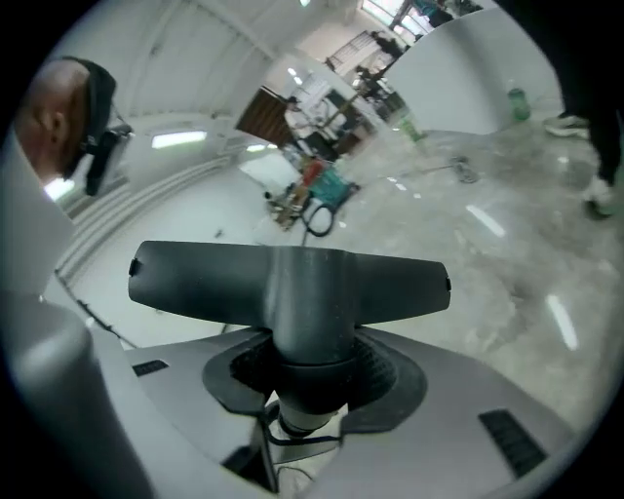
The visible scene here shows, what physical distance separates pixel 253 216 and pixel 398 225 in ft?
12.01

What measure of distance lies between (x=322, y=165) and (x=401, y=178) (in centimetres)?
61.9

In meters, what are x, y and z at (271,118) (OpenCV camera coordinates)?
(-1.177, -3.528, 3.012)

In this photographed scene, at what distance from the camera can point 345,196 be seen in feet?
3.94

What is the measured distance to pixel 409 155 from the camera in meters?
0.84

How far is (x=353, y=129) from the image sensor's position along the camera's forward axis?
8.198 feet

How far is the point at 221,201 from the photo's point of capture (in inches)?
121.92

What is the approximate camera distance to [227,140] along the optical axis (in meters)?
2.79

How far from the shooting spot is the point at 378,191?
2.961 ft

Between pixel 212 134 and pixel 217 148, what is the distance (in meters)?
0.59

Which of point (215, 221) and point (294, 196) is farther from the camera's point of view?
point (294, 196)

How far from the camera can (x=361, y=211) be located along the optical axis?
3.083ft

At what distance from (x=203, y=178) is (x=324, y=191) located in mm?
3609

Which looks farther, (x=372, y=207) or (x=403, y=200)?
(x=372, y=207)

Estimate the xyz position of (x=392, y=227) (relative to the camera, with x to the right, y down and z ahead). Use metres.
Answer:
(0.351, -0.115, 0.636)

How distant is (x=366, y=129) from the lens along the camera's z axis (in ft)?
8.12

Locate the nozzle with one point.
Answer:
[292,282]

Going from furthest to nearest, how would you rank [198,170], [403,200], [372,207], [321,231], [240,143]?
[240,143] > [198,170] > [321,231] > [372,207] > [403,200]
